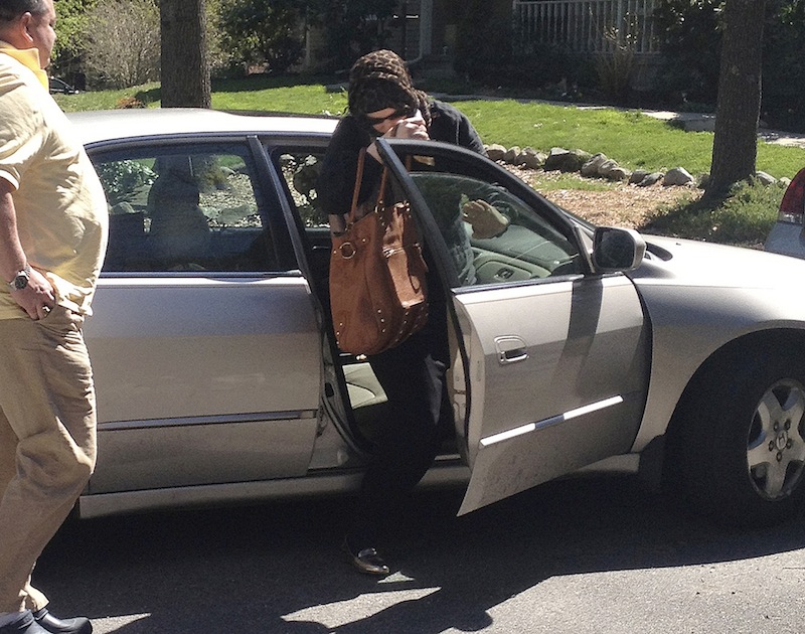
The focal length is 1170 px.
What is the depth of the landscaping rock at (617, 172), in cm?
1261.7
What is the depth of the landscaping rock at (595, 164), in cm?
1284.4
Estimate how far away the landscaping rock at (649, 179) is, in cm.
1235.2
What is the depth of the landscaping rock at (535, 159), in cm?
1358.6
